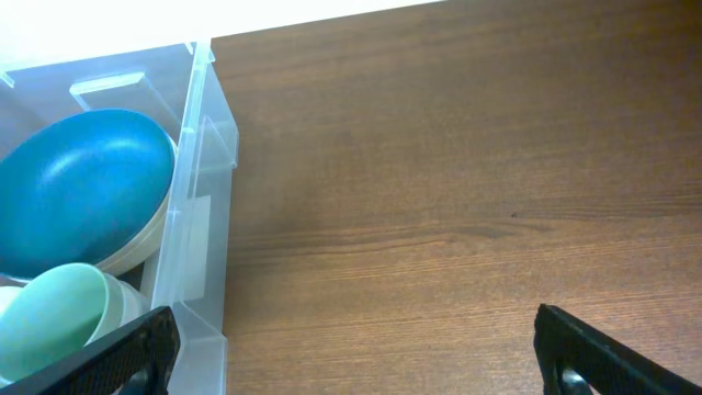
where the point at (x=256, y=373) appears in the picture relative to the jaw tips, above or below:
Below.
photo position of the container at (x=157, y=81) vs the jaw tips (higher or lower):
Higher.
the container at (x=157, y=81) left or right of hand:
Left.
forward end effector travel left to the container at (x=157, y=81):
14.2 inches.
